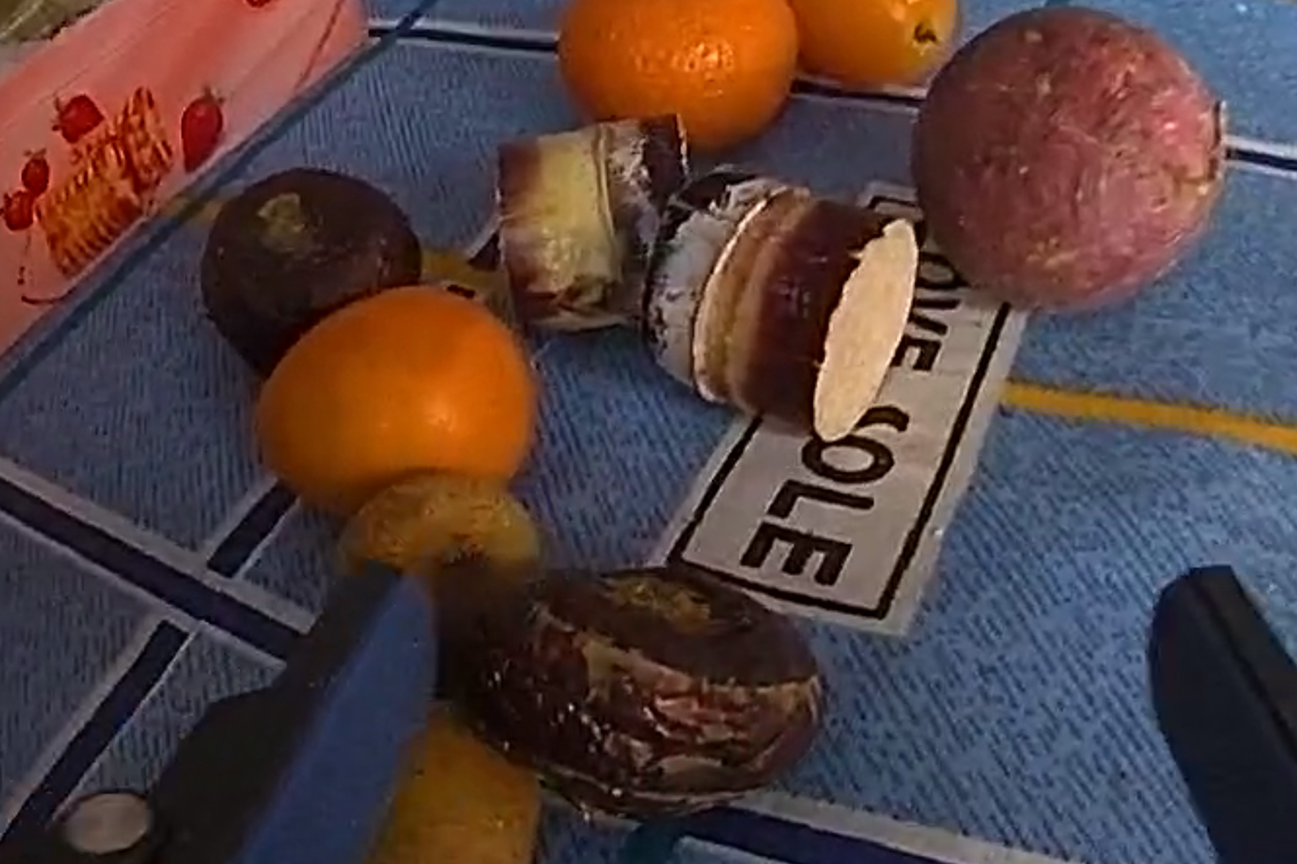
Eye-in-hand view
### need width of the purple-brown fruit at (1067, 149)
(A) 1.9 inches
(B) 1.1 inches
A

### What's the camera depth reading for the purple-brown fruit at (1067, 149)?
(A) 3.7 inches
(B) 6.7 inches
B

